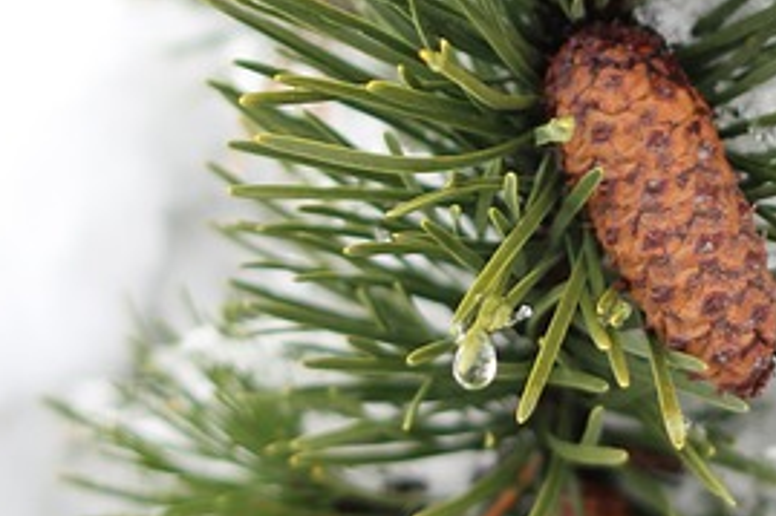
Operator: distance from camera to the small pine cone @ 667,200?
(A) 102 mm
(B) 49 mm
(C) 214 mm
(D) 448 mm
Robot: C
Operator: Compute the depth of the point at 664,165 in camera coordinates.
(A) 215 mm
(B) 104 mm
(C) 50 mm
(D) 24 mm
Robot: A
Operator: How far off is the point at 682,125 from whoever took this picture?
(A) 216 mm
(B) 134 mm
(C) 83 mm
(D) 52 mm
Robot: A
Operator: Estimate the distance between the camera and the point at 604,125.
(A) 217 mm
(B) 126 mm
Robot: A
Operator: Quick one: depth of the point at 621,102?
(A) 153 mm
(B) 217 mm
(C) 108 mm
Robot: B
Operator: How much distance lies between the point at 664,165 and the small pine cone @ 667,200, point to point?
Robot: 4 mm
